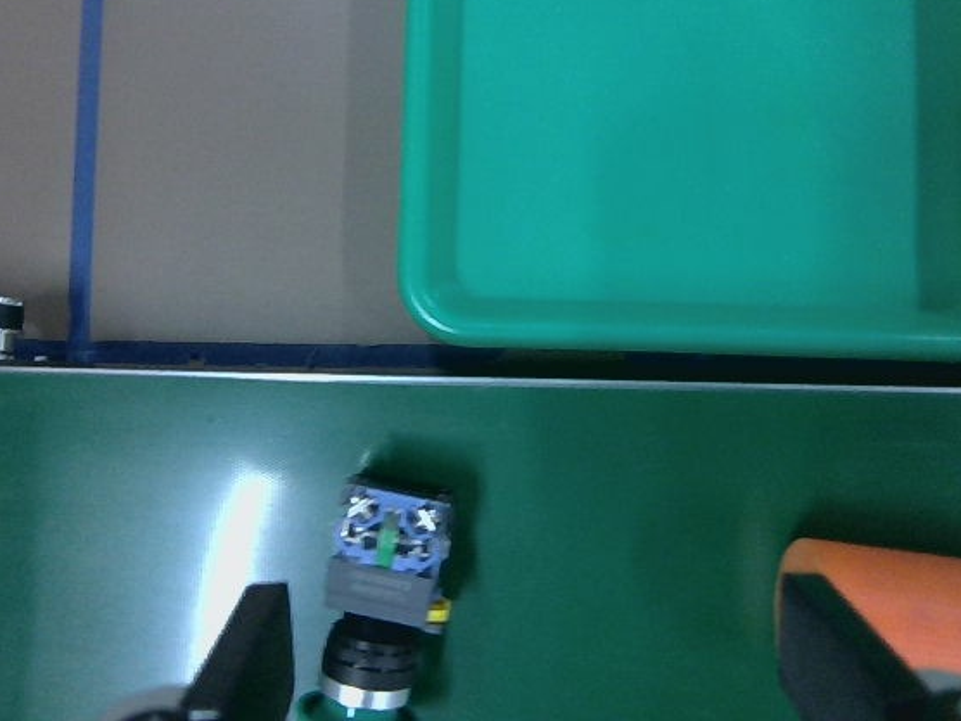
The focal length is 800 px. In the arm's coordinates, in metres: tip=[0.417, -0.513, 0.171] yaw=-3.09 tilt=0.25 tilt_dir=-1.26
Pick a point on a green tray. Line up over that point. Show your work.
Green tray: at (714, 123)
Going straight down, the gripper lands at: (530, 522)
Offset right in the image ≈ 0.082 m
Offset up in the image ≈ 0.153 m
Image right, in the arm's axes = (cos(yaw), sin(yaw)) = (cos(-3.09), sin(-3.09)) = (-0.999, -0.052)
Image up, in the arm's axes = (-sin(yaw), cos(yaw)) = (0.052, -0.999)
Move = offset right × image right + offset up × image up = 0.082 × (-0.999, -0.052) + 0.153 × (0.052, -0.999) = (-0.074, -0.157) m
New position = tip + move = (0.417, -0.513) + (-0.074, -0.157) = (0.343, -0.670) m
Distance to move = √((-0.074)² + (-0.157)²) = 0.174 m
Lined up to begin with (within 0.02 m)? 0.174 ≥ 0.02, so no
